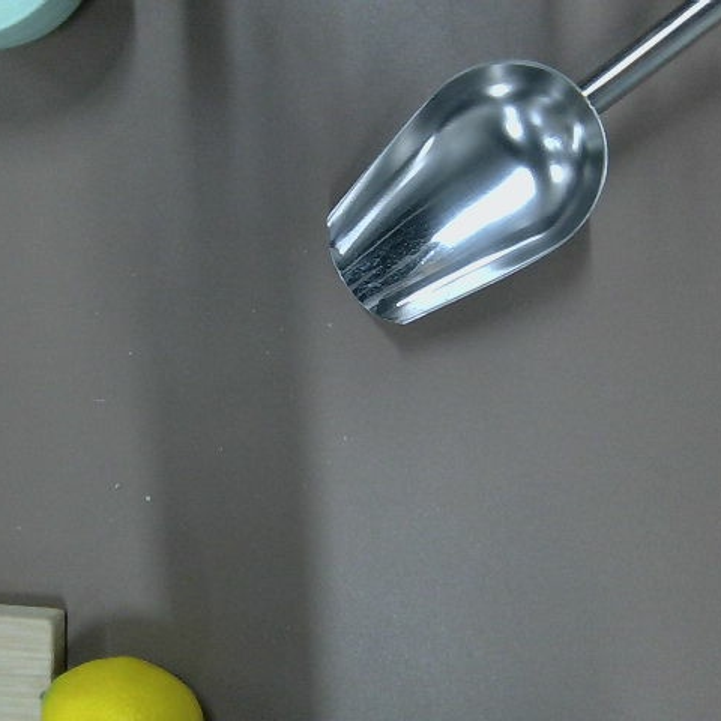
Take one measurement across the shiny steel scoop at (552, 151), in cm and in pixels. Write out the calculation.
Physical span ≈ 8.9 cm
Edge pixels: (464, 72), (600, 194)
Span in the image = √((600 − 464)² + (194 − 72)²) = 183 px
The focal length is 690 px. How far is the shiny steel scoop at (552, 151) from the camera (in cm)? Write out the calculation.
Depth = focal length × physical span / span in the image = 690 × 8.9 / 183 = 33.6 cm
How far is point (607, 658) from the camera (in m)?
0.38
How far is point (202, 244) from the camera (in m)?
0.39
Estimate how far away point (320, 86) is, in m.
0.38
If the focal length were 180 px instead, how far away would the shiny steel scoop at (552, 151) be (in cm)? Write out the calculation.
Depth = focal length × physical span / span in the image = 180 × 8.9 / 183 = 8.8 cm
